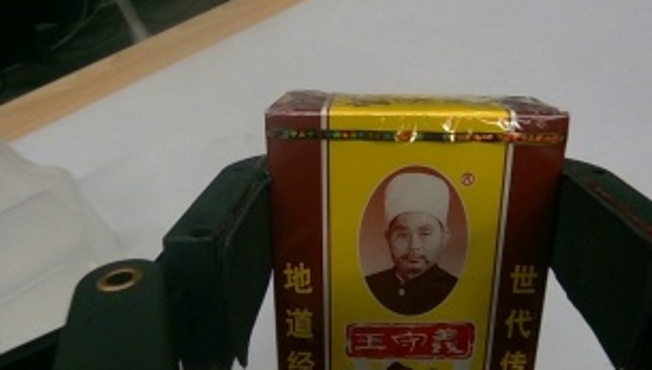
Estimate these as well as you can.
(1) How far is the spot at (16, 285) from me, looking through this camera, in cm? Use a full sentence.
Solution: The spot at (16, 285) appears at a camera distance of 24.9 centimetres.
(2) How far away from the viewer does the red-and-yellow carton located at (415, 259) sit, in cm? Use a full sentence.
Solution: From where the picture was taken, the red-and-yellow carton located at (415, 259) is about 9.0 centimetres away.
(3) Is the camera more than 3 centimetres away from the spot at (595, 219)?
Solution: yes
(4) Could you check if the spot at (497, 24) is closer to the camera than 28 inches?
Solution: yes
